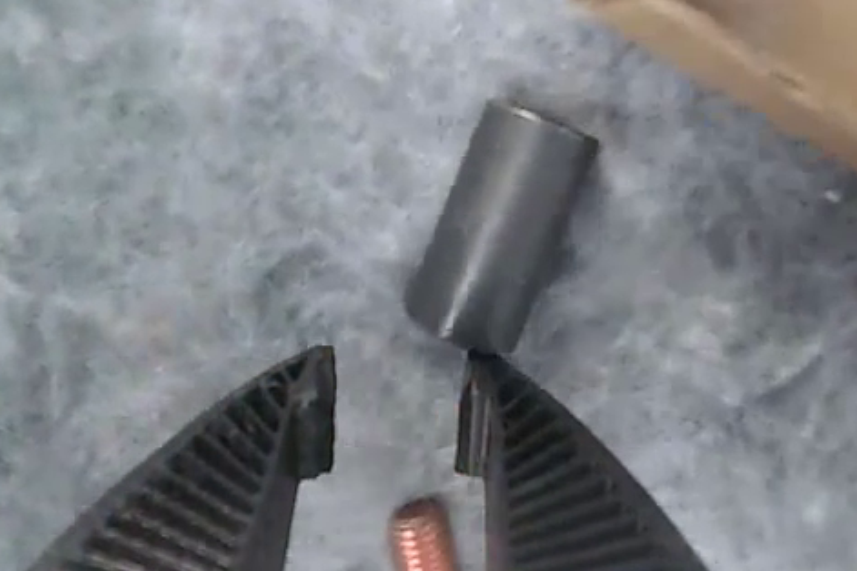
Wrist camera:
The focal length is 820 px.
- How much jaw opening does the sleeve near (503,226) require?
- 2.0 cm
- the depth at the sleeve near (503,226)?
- 12.9 cm
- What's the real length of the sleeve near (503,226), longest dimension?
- 3.9 cm
